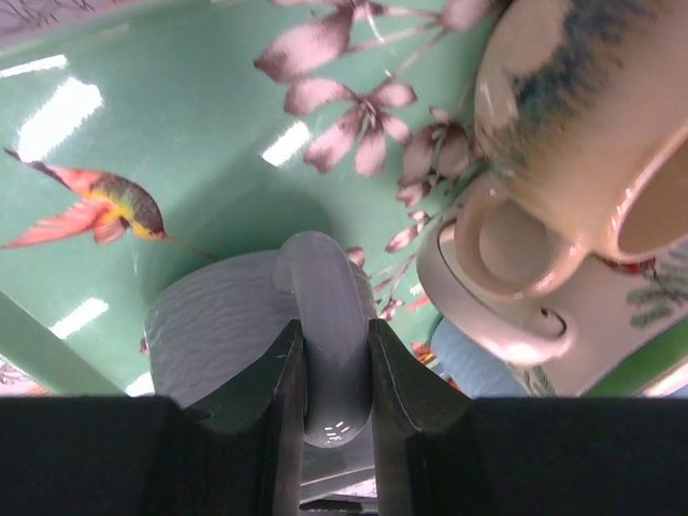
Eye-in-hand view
**Tell me which of the surface at 419,299 and the surface at 325,285 is more distant from the lens.
(A) the surface at 419,299 (B) the surface at 325,285**
A

**Depth estimate for the surface at 49,296, please.
(A) 32.9 inches (B) 11.9 inches (C) 7.2 inches (D) 19.8 inches**
C

**Tell me how far into the scene the surface at 462,364 sits, measured from the camera.
(A) 12.2 inches (B) 7.2 inches (C) 4.2 inches (D) 2.5 inches**
A

